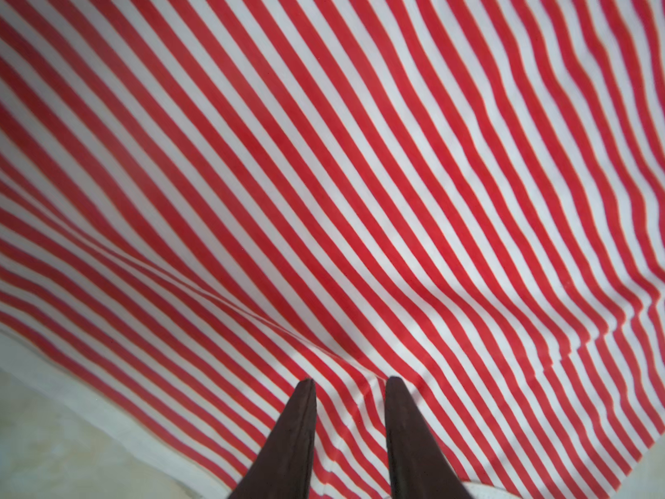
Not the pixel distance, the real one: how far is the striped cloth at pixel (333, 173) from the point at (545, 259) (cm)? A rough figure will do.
10 cm
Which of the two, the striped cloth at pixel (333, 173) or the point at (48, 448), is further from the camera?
the point at (48, 448)
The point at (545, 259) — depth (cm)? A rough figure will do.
12 cm
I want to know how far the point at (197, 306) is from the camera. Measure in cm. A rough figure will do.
12 cm
